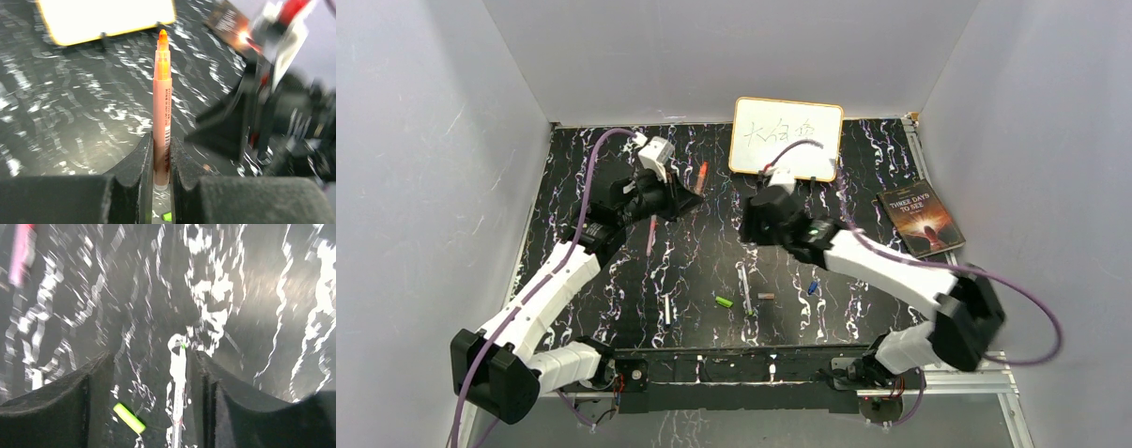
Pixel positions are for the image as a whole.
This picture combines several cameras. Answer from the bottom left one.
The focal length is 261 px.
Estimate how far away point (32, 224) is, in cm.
34.0
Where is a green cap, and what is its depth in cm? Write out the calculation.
Pixel: (129, 417)
Edge pixels: (115, 406), (143, 430)
Size in the image = √((143 − 115)² + (430 − 406)²) = 37 px
True size ≈ 4.4 cm
Depth = focal length × true size ÷ size in the image = 261 × 4.4 ÷ 37 = 31.0 cm
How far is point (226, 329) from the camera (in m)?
0.273
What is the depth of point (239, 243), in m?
0.264
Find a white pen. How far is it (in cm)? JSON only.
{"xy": [178, 406], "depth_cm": 29.1}
